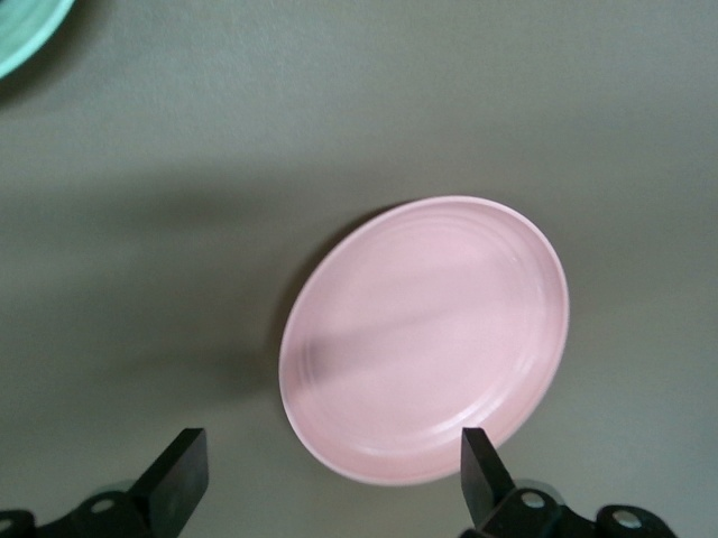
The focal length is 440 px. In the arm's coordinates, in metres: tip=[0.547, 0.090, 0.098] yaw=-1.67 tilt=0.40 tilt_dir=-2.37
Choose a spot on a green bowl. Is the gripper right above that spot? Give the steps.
Green bowl: pixel (28, 21)
Going straight down, the gripper lands at: (295, 336)
Error right in the image ≈ -0.094 m
Error up in the image ≈ 0.151 m
Image right, in the arm's axes = (cos(yaw), sin(yaw)) = (cos(-1.67), sin(-1.67)) = (-0.099, -0.995)
Image up, in the arm's axes = (-sin(yaw), cos(yaw)) = (0.995, -0.099)
Move = error right × image right + error up × image up = -0.094 × (-0.099, -0.995) + 0.151 × (0.995, -0.099) = (0.160, 0.079) m
Target = tip + move = (0.547, 0.090) + (0.160, 0.079) = (0.707, 0.169) m
Distance to move = √(0.160² + 0.079²) = 0.178 m
Lined up (within 0.02 m)? 0.178 ≥ 0.02, so no
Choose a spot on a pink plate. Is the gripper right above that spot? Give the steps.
Pink plate: pixel (424, 331)
Going straight down, the gripper lands at: (295, 336)
Error right in the image ≈ 0.087 m
Error up in the image ≈ -0.020 m
Image right, in the arm's axes = (cos(yaw), sin(yaw)) = (cos(-1.67), sin(-1.67)) = (-0.099, -0.995)
Image up, in the arm's axes = (-sin(yaw), cos(yaw)) = (0.995, -0.099)
Move = error right × image right + error up × image up = 0.087 × (-0.099, -0.995) + (-0.020) × (0.995, -0.099) = (-0.029, -0.085) m
Target = tip + move = (0.547, 0.090) + (-0.029, -0.085) = (0.518, 0.005) m
Distance to move = √((-0.029)² + (-0.085)²) = 0.090 m
Lined up (within 0.02 m)? 0.090 ≥ 0.02, so no
